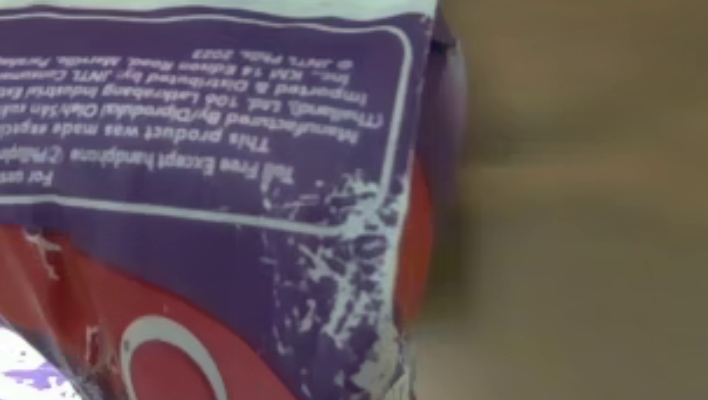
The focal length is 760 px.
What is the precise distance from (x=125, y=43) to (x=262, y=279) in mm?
32

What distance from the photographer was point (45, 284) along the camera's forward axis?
73mm

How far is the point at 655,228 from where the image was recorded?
0.19m

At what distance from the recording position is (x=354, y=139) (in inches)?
3.07

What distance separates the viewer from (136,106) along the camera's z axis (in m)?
0.08

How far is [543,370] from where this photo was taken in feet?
0.67

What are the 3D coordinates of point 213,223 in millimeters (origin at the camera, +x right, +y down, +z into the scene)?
(-14, 2, 74)

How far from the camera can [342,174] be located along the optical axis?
0.08 m

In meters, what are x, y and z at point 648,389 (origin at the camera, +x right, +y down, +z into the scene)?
(0.073, 0.048, 0.211)

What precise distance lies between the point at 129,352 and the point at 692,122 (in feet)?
0.48

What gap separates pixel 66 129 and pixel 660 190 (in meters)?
0.14

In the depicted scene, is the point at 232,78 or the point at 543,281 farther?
the point at 543,281

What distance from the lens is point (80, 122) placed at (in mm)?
78

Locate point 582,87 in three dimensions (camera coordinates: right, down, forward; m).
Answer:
(0.047, -0.024, 0.170)

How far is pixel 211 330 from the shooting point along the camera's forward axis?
7.1 cm

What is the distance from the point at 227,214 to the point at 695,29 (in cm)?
12.9

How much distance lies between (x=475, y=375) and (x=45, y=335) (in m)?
0.15

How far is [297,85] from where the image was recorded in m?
0.08
